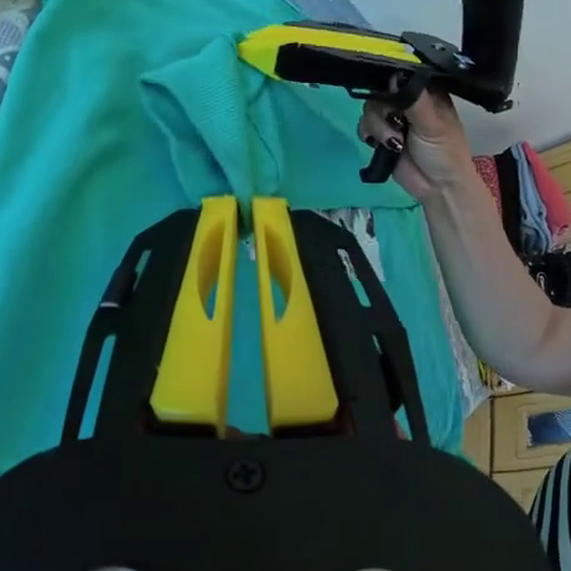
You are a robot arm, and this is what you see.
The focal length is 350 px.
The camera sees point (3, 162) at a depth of 5.0in.
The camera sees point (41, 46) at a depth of 5.4in.
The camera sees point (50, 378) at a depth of 5.4in.
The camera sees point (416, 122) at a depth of 8.1in.
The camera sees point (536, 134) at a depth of 57.7in.
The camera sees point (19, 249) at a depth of 5.1in.
